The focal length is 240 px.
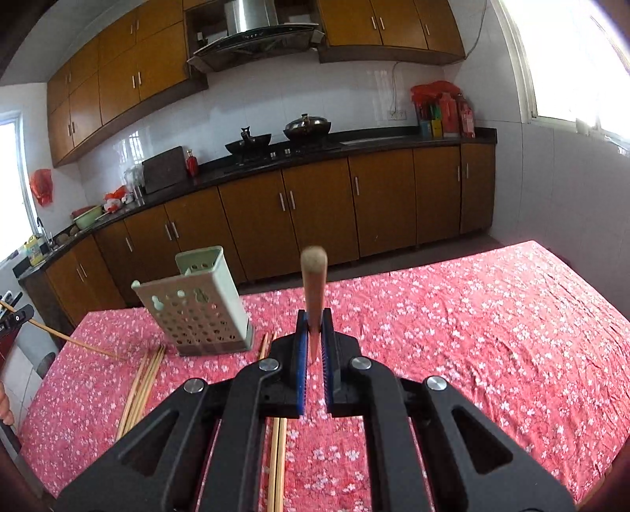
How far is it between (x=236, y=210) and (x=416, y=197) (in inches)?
43.44

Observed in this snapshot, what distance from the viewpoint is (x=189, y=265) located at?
1.000ft

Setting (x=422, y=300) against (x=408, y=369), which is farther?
(x=422, y=300)

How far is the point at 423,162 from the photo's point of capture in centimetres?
131.5

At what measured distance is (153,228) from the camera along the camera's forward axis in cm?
130.8

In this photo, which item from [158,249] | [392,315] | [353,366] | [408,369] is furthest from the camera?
[158,249]

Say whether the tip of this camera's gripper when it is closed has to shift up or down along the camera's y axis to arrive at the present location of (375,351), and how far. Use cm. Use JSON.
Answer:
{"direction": "down", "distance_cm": 8.5}

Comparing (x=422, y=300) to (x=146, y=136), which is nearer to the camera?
(x=422, y=300)

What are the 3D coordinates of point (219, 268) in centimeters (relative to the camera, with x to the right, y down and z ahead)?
(-11.2, 1.5, 26.9)

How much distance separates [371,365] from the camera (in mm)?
76

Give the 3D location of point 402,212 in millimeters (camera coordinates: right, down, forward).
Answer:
(560, -280, 1462)

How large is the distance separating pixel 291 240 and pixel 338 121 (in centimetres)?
101.1

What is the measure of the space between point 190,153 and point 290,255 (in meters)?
1.142

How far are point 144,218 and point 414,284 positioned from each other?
156.3 cm

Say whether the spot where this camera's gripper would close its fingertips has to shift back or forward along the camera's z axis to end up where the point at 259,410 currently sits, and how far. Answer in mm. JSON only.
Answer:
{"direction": "back", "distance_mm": 70}

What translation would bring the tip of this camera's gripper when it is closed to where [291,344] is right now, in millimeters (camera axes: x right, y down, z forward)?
(-11, -1, -36)

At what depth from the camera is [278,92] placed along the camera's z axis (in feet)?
4.982

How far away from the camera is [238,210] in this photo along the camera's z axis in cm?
134.6

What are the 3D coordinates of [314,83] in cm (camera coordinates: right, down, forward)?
(-0.1, -131.0, 150.9)

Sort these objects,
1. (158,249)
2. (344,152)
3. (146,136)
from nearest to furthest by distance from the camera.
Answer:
1. (344,152)
2. (158,249)
3. (146,136)

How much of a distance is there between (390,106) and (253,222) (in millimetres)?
1426

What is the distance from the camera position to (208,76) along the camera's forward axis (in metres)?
1.375

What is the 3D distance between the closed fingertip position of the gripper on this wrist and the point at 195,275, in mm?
180

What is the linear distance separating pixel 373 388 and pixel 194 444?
56 mm

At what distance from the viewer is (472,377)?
0.699 ft

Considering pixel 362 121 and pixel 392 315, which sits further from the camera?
pixel 362 121

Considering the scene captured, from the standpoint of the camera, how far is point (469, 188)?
1.408 metres
